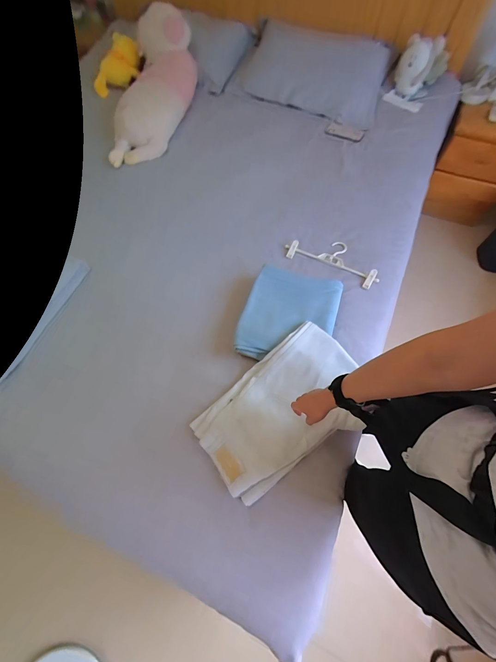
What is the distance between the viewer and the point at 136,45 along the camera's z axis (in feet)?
3.861

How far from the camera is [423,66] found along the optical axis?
3.687 ft

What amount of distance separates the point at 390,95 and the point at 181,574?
191.1cm

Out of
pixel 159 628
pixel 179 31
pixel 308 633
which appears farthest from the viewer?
pixel 179 31

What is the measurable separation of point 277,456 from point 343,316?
45.1cm

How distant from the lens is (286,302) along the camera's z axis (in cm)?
76.9

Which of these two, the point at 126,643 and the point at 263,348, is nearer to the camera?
the point at 263,348

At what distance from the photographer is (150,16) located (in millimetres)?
1044

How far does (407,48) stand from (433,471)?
1723mm

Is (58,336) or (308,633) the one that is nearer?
(308,633)

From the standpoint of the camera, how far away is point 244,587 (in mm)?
588

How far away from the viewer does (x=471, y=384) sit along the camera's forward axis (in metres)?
0.287

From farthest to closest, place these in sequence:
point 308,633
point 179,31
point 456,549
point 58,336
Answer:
point 179,31 → point 58,336 → point 308,633 → point 456,549

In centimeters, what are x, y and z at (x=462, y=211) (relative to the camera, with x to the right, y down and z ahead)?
(121.4, -67.6, 152.1)

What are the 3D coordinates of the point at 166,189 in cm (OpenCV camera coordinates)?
(-36.1, -62.4, 118.9)

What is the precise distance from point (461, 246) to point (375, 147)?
0.832 m

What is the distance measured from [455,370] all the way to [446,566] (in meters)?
0.217

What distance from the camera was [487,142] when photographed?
1.221 meters

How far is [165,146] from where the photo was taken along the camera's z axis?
1138 millimetres

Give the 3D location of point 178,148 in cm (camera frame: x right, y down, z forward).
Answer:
(-29.0, -76.8, 113.0)

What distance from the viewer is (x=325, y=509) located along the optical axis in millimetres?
627

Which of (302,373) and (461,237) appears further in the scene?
(461,237)

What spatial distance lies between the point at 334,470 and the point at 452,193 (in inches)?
62.73
